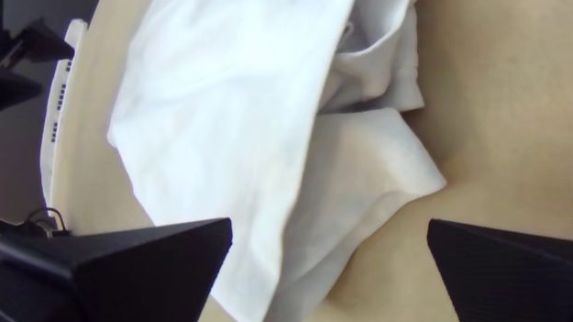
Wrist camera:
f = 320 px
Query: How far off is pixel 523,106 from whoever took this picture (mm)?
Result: I'd say 123 mm.
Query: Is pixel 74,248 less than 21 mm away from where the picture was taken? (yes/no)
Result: no
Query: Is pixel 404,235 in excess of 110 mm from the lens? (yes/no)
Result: yes
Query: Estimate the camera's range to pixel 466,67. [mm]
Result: The camera is 142 mm from pixel 466,67.
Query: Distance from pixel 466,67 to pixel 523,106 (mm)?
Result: Roughly 38 mm.
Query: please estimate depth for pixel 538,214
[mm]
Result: Pixel 538,214 sits about 117 mm away.
